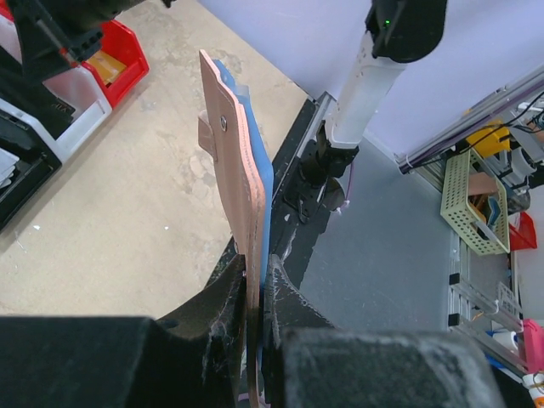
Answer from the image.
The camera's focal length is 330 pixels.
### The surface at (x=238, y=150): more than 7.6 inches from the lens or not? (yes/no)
no

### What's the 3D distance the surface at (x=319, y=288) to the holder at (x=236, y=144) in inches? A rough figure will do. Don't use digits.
twenty-one inches

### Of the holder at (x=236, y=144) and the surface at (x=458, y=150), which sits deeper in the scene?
the surface at (x=458, y=150)

